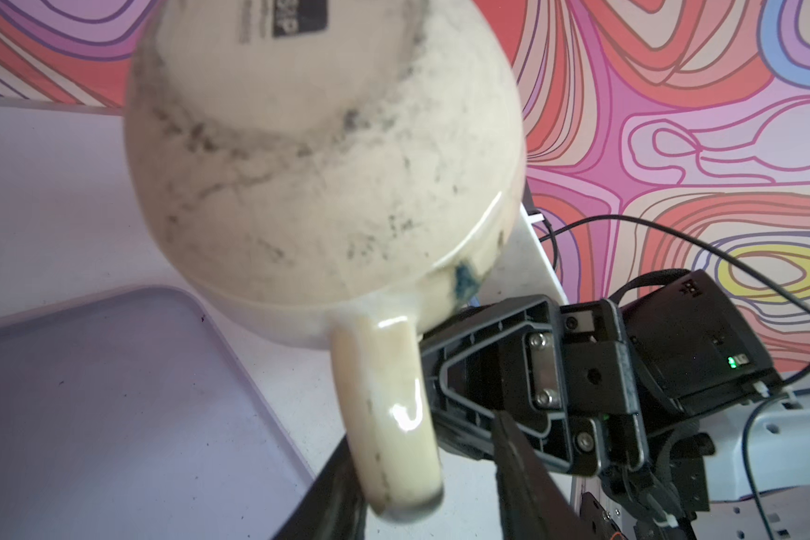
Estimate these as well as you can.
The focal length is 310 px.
Operator: Measure how far the mug is from the gripper's fingertips. Answer in cm. Reply in plain English.
Robot: Something like 8.4 cm.
